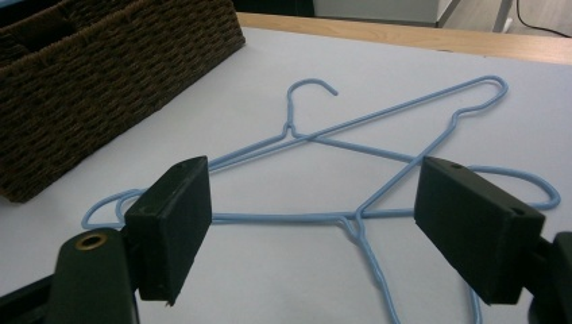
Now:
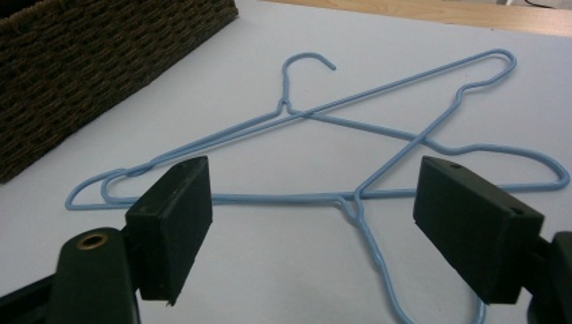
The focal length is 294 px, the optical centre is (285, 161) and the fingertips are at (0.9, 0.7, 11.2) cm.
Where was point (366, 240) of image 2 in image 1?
[367, 258]
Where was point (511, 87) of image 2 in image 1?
[504, 111]
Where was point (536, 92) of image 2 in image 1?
[527, 116]
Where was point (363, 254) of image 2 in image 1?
[364, 271]
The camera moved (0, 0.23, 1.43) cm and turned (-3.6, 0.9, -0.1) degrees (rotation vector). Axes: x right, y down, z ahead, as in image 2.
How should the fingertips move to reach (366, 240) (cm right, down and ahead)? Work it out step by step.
In image 1: (367, 258)
Lens distortion: small
Without the rotation = (367, 258) rotated by (3.6, -0.9, 0.1) degrees = (360, 238)
Disparity in x = 360 - 366 = -6 px, too small to triangulate
Depth ~ 19.4 cm
Right of the camera = (x - centre x) * depth / focal length = (366 - 285) * 19.4 / 294 = 5.3 cm
Down from the camera = (y - centre y) * depth / focal length = (240 - 161) * 19.4 / 294 = 5.2 cm
From the fingertips = (right, down, depth) - fingertips = (5.3, 5.2, 19.4) - (0.9, 0.7, 11.2) = (4.4, 4.5, 8.2) cm
Between the fingers? no
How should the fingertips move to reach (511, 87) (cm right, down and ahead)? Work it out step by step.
In image 1: (504, 111)
Lens distortion: small, but the parallax is too slight for a reliable depth
Depth ~ 25.5 cm
Right of the camera ~ 19.9 cm
Down from the camera ~ -6.5 cm
From the fingertips = (right, down, depth) - fingertips = (19.9, -6.5, 25.5) - (0.9, 0.7, 11.2) = (19.0, -7.2, 14.3) cm
Between the fingers? no
